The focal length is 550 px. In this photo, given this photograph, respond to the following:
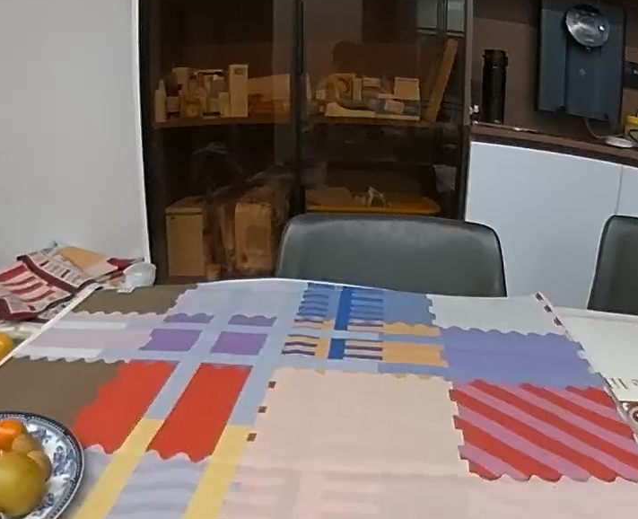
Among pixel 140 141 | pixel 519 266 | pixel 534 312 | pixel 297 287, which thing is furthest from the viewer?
pixel 140 141

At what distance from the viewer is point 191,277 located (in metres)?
1.587

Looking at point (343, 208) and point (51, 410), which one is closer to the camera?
point (51, 410)

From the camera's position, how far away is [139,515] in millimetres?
362

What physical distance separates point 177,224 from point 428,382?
3.709 ft

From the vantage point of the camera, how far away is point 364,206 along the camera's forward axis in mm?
1473

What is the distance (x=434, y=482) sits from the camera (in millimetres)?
409

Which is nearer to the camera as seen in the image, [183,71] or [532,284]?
[532,284]

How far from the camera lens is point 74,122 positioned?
1.725 metres

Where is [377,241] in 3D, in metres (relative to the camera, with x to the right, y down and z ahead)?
(0.093, -0.031, 0.890)

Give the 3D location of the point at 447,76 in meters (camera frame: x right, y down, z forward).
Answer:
(0.317, -0.473, 1.328)

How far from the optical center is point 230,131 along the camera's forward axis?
1537 mm

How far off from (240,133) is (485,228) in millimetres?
870

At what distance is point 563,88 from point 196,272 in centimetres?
122.1

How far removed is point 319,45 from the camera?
138.3cm

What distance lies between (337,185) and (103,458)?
116.0cm

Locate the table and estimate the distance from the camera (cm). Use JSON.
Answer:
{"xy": [354, 484], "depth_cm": 40.4}

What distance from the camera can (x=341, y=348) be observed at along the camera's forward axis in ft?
2.120
